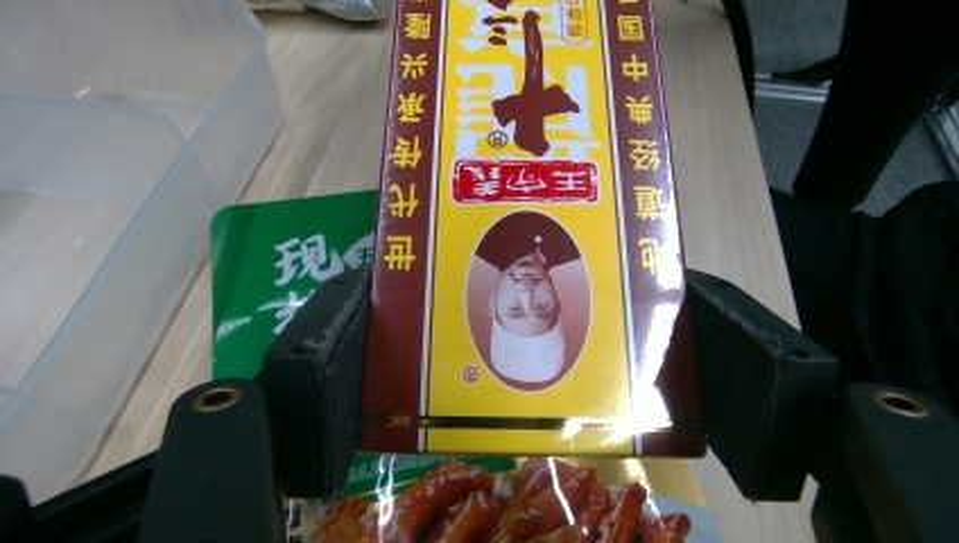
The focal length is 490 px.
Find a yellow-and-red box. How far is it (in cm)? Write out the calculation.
Position in the image: (530, 340)
Endpoints: (378, 227), (677, 227)
Size in pixels = 677 - 378 = 299 px
Physical size ≈ 5.3 cm
Depth = focal length * physical size / size in pixels = 490 * 5.3 / 299 = 8.7 cm
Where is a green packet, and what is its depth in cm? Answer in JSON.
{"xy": [288, 243], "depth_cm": 21.1}
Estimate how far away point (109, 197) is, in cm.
24.0
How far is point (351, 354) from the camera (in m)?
0.074
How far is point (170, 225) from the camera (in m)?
0.188
